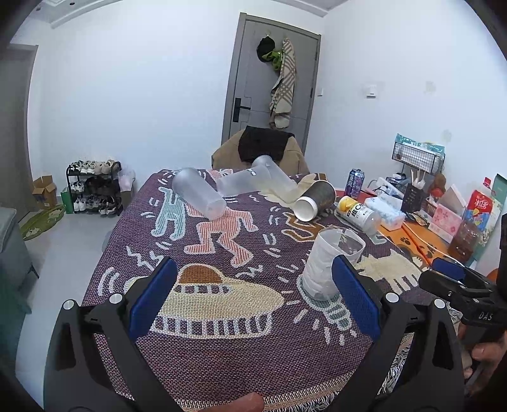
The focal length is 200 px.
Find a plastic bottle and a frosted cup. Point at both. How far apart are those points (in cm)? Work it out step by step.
Plastic bottle: pixel (354, 212), depth ≈ 47.6 cm
Frosted cup: pixel (189, 185), depth ≈ 45.8 cm
Offset across the image ≈ 43.6 cm
Depth offset = 47.6 − 45.8 = 1.8 cm
Total distance = √(offset across the image² + depth offset²) = √(43.6² + 1.8²) = 43.6 cm
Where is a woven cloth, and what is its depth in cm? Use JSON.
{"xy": [238, 326], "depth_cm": 21.4}
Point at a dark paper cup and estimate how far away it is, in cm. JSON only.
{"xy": [321, 195], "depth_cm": 49.5}
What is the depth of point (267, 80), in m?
1.620
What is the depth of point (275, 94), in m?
1.637
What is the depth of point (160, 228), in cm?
37.7
